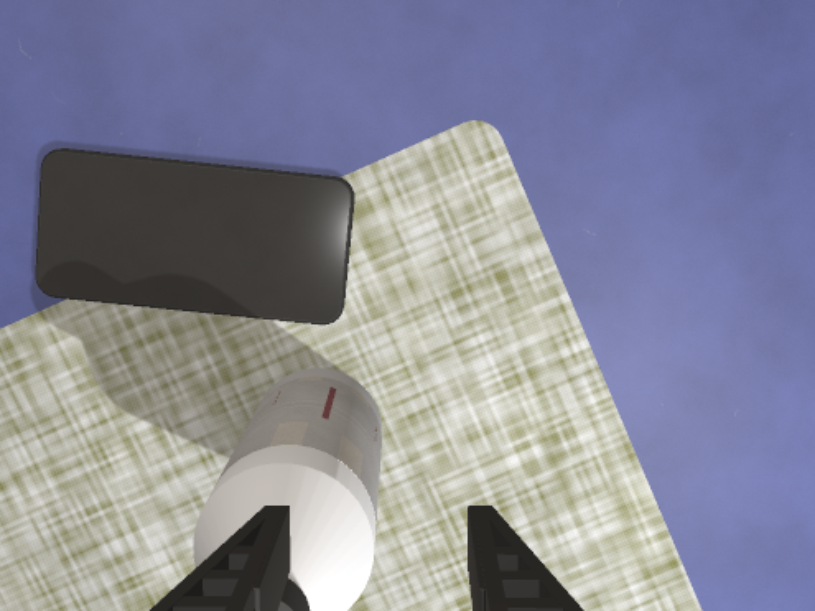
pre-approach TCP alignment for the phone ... left: 106 mm / up: 39 mm
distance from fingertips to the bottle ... 131 mm
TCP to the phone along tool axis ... 235 mm
